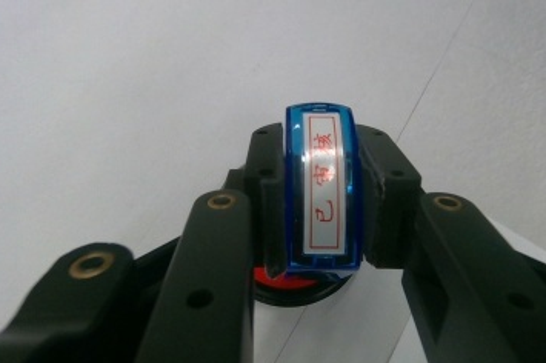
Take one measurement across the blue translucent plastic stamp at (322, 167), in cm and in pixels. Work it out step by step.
Real span ~ 5.4 cm
Edges: (322, 103), (324, 275)
Span in the image = sqrt((324 - 322)**2 + (275 - 103)**2) = 172 px
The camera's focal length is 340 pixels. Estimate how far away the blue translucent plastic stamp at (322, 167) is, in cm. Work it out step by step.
Depth = focal length * real span / span in the image = 340 * 5.4 / 172 = 10.7 cm
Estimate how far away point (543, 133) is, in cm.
17.9
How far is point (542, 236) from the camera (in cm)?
16.1
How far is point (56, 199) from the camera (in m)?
0.158
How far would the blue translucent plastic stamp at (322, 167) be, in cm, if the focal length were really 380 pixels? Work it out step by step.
Depth = focal length * real span / span in the image = 380 * 5.4 / 172 = 11.9 cm
